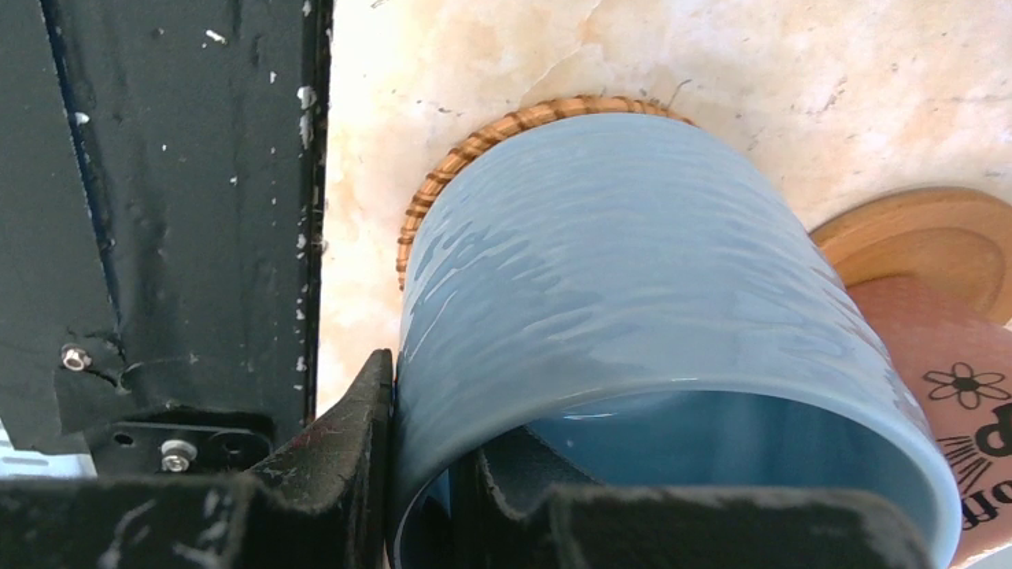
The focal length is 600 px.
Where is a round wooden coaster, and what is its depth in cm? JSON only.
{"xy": [940, 233], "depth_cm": 18.2}
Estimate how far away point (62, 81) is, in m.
0.149
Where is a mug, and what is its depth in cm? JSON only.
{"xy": [632, 320], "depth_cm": 8.6}
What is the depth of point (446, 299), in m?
0.109
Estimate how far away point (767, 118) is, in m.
0.164
